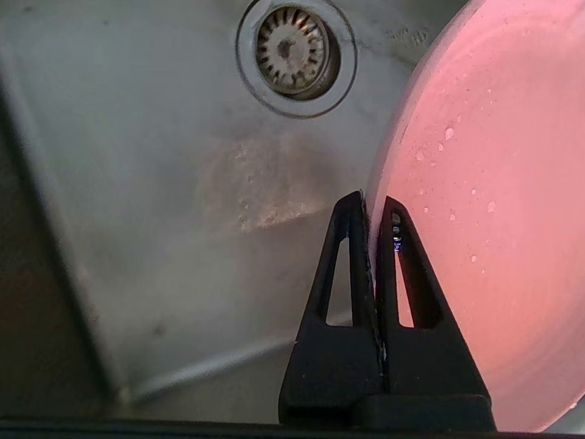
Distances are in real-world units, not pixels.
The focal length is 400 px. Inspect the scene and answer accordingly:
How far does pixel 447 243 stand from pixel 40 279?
26.8 cm

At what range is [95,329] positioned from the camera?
13.91 inches

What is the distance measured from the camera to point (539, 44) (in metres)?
0.15

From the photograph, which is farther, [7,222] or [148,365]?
[148,365]

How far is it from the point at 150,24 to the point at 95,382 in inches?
11.78

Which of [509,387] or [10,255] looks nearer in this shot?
[509,387]

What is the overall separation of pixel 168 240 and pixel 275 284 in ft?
0.36

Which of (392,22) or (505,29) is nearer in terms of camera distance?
(505,29)

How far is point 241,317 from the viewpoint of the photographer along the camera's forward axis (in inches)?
15.55

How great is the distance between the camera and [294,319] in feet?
1.35

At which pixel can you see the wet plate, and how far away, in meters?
[532, 213], 0.175 meters

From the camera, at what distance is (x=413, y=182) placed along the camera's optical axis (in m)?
0.14

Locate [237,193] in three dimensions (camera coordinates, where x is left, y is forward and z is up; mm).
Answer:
(50, 385, 25)

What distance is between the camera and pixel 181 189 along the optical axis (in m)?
0.37

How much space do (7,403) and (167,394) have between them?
0.578 feet

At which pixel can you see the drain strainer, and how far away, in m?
(292, 51), 0.390 m

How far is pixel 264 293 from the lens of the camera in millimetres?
401

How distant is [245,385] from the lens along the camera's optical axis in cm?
36.0

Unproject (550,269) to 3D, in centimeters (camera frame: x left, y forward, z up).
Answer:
(-13.0, 18.8, -2.5)
